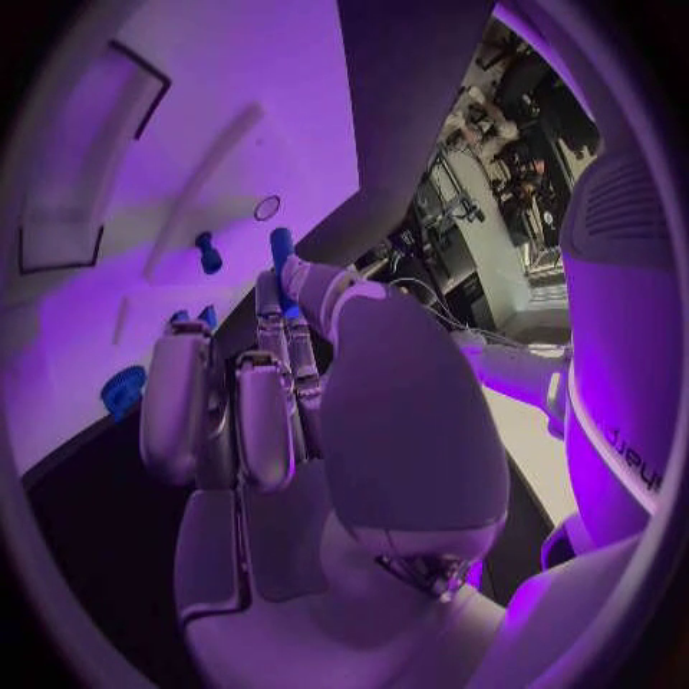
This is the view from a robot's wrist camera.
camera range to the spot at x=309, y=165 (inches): 4.7
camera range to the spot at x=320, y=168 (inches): 5.2
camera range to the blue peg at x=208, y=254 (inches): 4.0
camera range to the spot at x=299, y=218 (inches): 6.9
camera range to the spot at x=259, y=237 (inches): 6.0
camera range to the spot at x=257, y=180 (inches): 3.9
